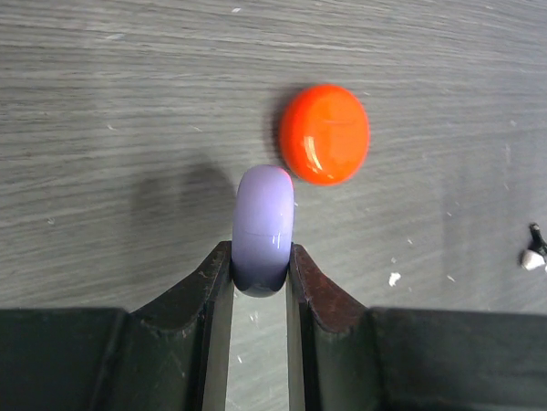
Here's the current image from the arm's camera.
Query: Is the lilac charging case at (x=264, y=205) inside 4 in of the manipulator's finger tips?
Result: Yes.
